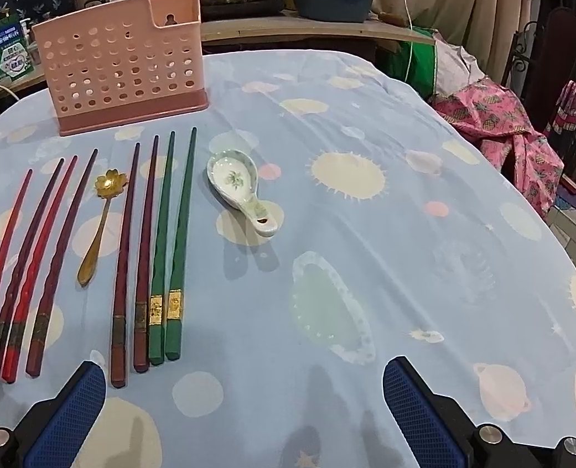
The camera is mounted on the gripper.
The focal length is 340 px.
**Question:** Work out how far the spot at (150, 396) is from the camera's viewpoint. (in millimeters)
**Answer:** About 139 millimeters

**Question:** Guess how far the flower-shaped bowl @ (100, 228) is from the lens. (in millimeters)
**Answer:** About 222 millimeters

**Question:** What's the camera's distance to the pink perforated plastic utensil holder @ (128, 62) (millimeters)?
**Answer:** About 304 millimeters

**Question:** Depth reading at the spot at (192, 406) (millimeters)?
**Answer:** About 138 millimeters

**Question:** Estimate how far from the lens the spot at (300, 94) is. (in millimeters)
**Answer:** About 397 millimeters

